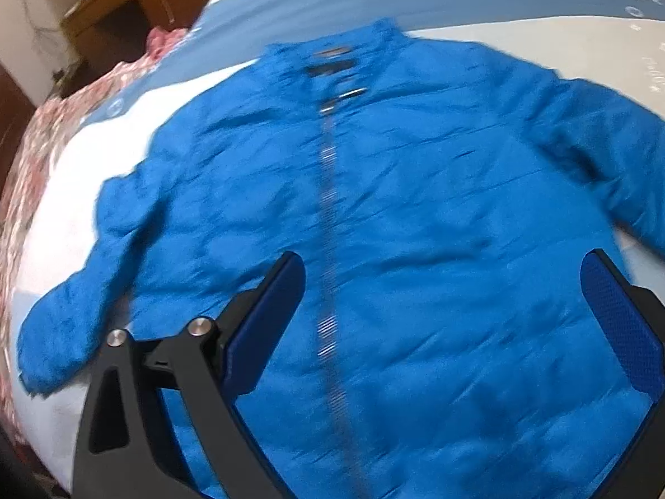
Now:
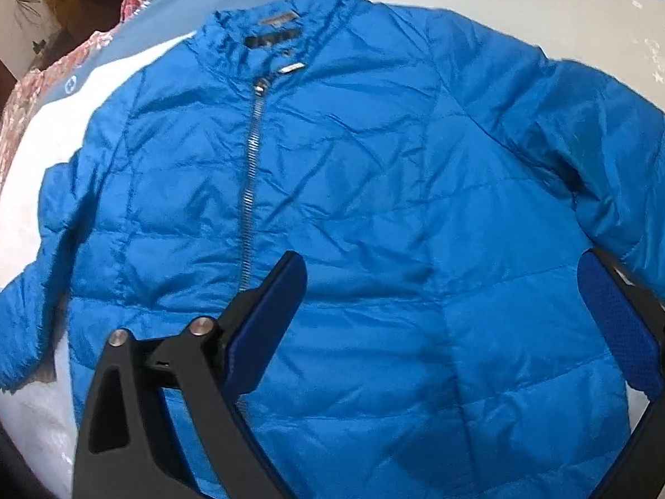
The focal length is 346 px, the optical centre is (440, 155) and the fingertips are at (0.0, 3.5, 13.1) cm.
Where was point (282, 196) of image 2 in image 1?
[357, 193]
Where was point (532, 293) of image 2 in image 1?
[568, 252]
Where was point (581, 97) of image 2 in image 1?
[591, 108]
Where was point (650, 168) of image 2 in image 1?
[649, 156]
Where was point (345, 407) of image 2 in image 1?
[425, 352]
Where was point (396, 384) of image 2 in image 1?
[467, 327]
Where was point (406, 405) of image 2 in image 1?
[476, 344]
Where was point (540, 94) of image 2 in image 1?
[560, 106]
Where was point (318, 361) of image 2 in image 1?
[402, 314]
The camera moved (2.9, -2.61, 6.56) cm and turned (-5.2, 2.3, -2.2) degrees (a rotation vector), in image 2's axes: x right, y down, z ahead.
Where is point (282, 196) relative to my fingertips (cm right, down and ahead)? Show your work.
Match in image 1: (357, 193)
Lens distortion: too large to triangulate
Depth by eye ≈ 22.0 cm
Right of the camera ≈ -10.9 cm
Down from the camera ≈ 2.8 cm
Offset = (right, down, depth) − fingertips = (-10.9, 2.8, 22.0) − (0.0, 3.5, 13.1) = (-10.9, -0.7, 8.9) cm
Between the fingers? no
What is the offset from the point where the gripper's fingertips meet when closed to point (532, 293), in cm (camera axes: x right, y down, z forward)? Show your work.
Match in image 1: (568, 252)
Lens distortion: large, but it mostly cancels out here
With the camera's turn undone = (568, 252) rotated by (5.2, -2.3, 2.2) degrees = (547, 222)
Disparity in y = 222 − 293 = -71 px
Pixels from centre = 222 − 155 = 67 px
Depth = (focal length × move down − pixels from centre × move ahead) / disparity = (346 × (-2.61) − 67 × 6.56) / (-71) = (-903.06 − 439.52) / (-71) = -1342.58 / (-71) = 18.9 cm
Right of the camera ≈ 5.5 cm
Down from the camera ≈ 8.2 cm
Offset = (right, down, depth) − fingertips = (5.5, 8.2, 18.9) − (0.0, 3.5, 13.1) = (5.5, 4.7, 5.8) cm
Between the fingers? no
